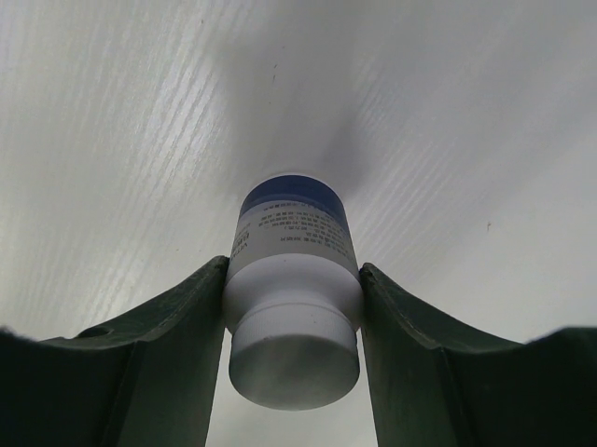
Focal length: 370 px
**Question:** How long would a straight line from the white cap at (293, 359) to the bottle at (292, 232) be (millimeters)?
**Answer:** 41

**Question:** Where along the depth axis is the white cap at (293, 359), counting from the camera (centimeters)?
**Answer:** 10.2

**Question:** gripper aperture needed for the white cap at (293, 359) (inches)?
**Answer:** 1.4

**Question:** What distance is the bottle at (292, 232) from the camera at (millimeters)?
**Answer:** 124

